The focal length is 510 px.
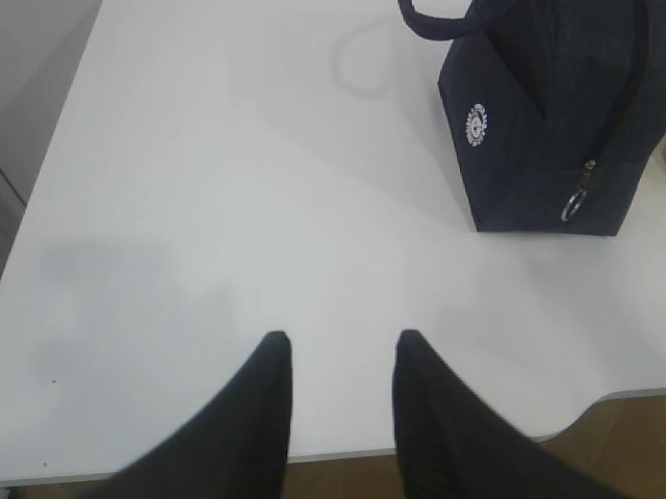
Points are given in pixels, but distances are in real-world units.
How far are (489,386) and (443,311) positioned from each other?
2.44 inches

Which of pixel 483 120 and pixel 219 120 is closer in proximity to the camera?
pixel 483 120

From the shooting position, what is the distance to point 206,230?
0.430 meters

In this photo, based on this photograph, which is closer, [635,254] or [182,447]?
[182,447]

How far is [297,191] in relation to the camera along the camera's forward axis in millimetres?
458

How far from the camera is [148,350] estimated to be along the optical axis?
0.364 metres

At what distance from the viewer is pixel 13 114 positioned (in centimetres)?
62.5

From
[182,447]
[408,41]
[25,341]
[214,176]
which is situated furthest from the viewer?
[408,41]

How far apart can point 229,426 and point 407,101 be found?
0.498 m

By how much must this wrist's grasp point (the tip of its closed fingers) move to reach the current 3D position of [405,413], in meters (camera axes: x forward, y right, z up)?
(-0.018, 0.012, 0.000)

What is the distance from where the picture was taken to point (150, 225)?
0.431 m

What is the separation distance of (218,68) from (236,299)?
0.294 metres

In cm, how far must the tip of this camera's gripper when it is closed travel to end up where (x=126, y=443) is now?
26.5

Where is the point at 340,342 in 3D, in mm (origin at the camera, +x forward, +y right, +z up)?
(371, 6, -80)

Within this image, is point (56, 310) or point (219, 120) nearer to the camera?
point (56, 310)

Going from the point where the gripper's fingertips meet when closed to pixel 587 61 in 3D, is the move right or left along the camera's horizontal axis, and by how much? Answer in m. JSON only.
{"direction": "right", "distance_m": 0.142}

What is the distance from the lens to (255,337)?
0.372 meters

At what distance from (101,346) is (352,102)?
1.085 ft

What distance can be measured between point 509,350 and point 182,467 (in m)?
0.341

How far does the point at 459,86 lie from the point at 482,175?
91mm

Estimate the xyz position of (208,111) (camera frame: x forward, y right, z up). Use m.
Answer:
(0.520, -0.126, 0.123)

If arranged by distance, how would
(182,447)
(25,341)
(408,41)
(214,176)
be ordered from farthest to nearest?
1. (408,41)
2. (214,176)
3. (25,341)
4. (182,447)

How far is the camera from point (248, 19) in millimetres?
621

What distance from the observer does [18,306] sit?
0.383 m

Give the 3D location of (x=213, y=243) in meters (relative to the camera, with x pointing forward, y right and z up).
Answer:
(0.421, -0.098, -0.009)

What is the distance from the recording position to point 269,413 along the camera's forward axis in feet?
0.290

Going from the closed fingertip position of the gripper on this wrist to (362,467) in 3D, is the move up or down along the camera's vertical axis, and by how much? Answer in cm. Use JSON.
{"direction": "down", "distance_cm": 11.3}
